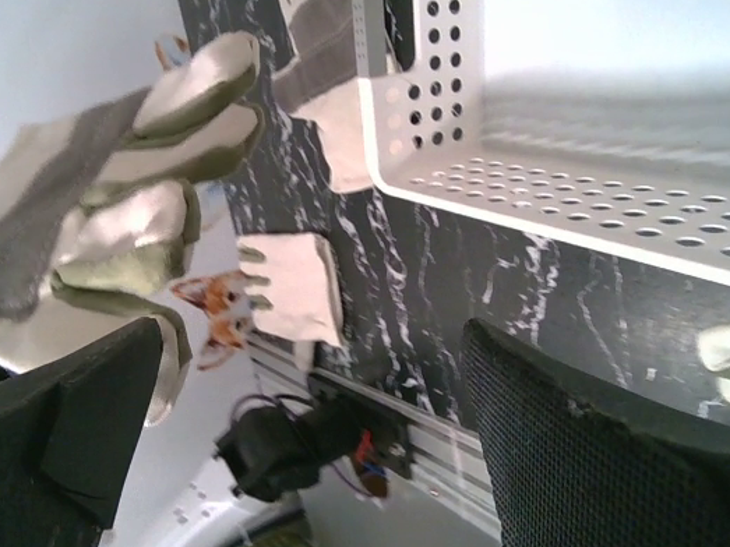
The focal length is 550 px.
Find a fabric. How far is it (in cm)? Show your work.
Position in the image: (289, 272)
Endpoints: (284, 234), (298, 341)
Size in the image = √((298 - 284)² + (341 - 234)²) = 108 px
Real size ≈ 13.2 cm
Distance from the camera = focal length × real size / size in the image = 550 × 13.2 / 108 = 67.2 cm
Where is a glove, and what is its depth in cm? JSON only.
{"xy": [83, 228], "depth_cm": 20.4}
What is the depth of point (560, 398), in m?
0.090
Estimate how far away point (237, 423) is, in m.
0.562
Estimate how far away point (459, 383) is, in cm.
44.5
